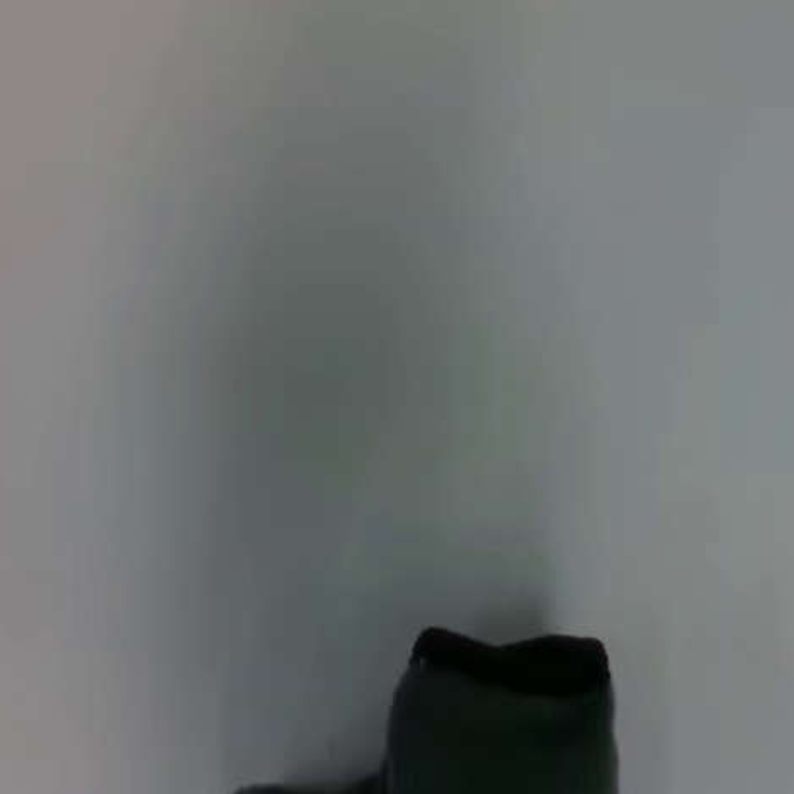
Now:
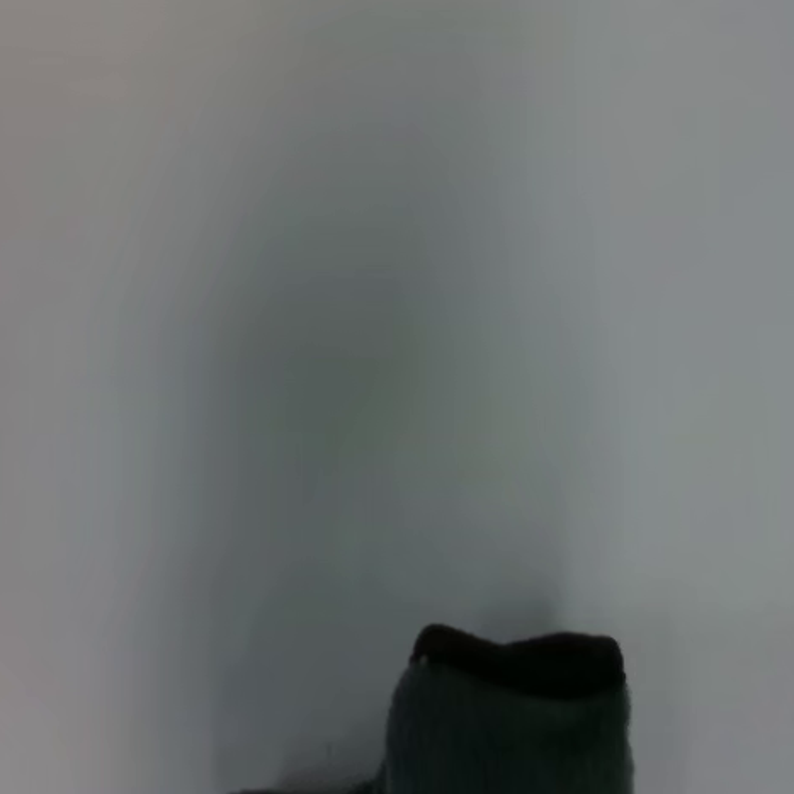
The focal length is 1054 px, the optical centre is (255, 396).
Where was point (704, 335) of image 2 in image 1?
[680, 356]
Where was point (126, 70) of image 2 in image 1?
[137, 104]
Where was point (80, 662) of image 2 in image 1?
[93, 663]
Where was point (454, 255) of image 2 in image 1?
[446, 280]
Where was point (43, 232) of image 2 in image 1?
[58, 256]
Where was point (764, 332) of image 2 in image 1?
[736, 353]
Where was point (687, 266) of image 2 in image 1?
[664, 290]
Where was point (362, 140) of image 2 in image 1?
[360, 171]
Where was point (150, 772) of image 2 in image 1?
[159, 768]
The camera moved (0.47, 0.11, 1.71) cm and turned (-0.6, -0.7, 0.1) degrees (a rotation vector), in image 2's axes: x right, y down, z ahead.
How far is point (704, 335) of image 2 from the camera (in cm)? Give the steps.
Same point in image 1: (680, 356)
Lens distortion: small
With the camera's turn undone = (680, 356) rotated by (0.6, 0.7, -0.1) degrees = (695, 344)
Parallax in x = 695 - 704 = -9 px, too small to triangulate
Depth ≈ 28.2 cm
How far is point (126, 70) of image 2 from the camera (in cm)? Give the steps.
Same point in image 1: (137, 104)
Lens distortion: small
With the camera's turn undone = (137, 104) rotated by (0.6, 0.7, -0.1) degrees = (149, 93)
Parallax in x = 149 - 126 = 23 px
Pixels from centre = 149 - 255 = -106 px
Depth = (focal length × move right - pixels from centre × move ahead) / parallax = (1054 × 0.47 - (-106) × 1.71) / 23 = (495.38 - (-181.26)) / 23 = 676.64 / 23 = 29.4 cm
